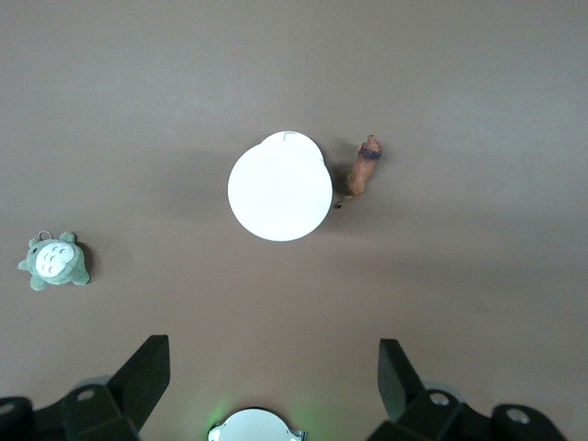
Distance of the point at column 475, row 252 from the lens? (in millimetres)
From where the picture was taken, the point at column 475, row 252 is about 633 millimetres away.

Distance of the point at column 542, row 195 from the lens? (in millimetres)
From where the picture was taken, the point at column 542, row 195 is about 609 millimetres away.

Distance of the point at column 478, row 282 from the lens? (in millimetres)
From where the picture was taken, the point at column 478, row 282 is about 645 millimetres away.

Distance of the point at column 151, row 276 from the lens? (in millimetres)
From where the picture was taken, the point at column 151, row 276 is about 658 millimetres away.

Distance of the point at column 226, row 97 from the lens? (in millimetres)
From where the picture was taken, the point at column 226, row 97 is about 589 millimetres away.

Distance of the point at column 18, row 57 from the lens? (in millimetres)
From where the picture was taken, the point at column 18, row 57 is about 582 millimetres away.

